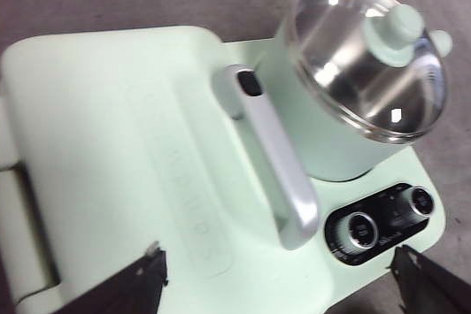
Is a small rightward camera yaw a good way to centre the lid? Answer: yes
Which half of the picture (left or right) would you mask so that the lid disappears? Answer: right
